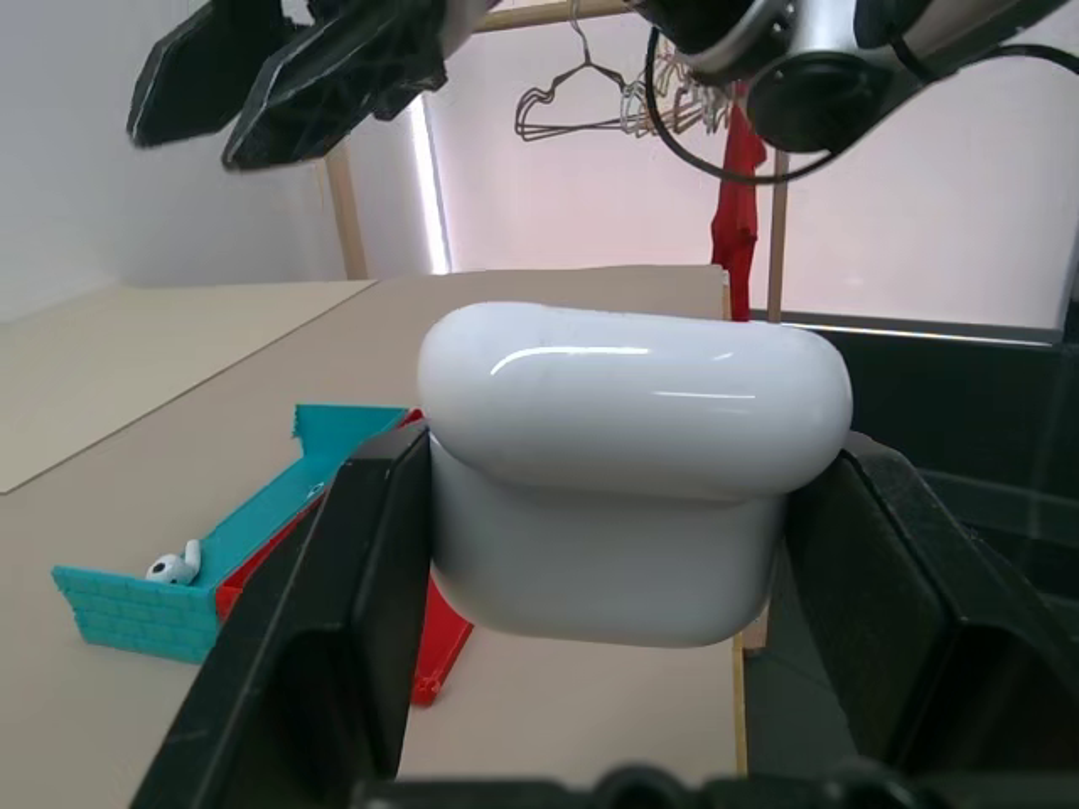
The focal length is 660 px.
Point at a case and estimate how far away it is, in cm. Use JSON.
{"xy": [634, 472], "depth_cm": 7.6}
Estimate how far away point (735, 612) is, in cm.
8.9
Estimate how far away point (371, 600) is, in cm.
6.4
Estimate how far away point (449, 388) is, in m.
0.073
